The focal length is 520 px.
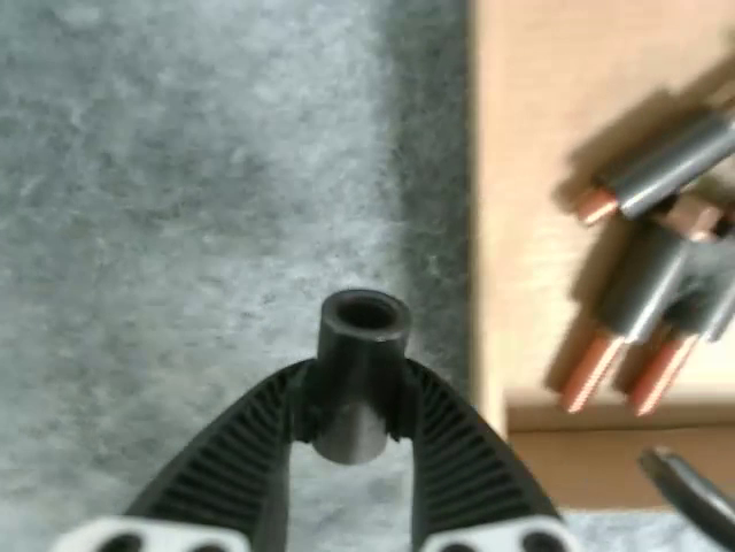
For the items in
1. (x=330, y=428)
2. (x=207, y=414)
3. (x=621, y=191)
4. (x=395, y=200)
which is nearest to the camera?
(x=330, y=428)

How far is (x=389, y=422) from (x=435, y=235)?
0.249 feet

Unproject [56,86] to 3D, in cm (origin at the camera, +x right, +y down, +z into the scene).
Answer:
(-10.7, -6.2, 17.1)

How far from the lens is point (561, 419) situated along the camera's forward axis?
18.8cm

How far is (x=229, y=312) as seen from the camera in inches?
7.35

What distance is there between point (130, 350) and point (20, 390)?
0.050 m

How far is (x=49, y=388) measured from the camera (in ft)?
0.654

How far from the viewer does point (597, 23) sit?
0.156m

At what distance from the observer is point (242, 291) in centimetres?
18.4

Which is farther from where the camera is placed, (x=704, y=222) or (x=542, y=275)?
(x=542, y=275)

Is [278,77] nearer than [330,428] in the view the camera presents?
No

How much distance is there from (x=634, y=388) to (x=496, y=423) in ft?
0.196

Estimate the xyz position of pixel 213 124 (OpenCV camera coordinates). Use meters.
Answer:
(-0.055, -0.050, 0.170)

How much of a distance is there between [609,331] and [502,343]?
0.035 meters

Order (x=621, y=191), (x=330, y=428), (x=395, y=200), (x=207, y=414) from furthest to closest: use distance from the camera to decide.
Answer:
1. (x=207, y=414)
2. (x=395, y=200)
3. (x=621, y=191)
4. (x=330, y=428)

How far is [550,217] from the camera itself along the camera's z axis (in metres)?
0.171

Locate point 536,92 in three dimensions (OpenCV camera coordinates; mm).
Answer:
(48, -57, 162)

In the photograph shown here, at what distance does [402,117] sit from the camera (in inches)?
6.55

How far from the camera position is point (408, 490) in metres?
0.201

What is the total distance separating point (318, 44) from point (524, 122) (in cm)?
6.9

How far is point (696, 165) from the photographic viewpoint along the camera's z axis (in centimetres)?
14.9

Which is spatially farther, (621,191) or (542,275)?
(542,275)

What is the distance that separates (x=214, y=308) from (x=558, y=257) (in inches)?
4.79
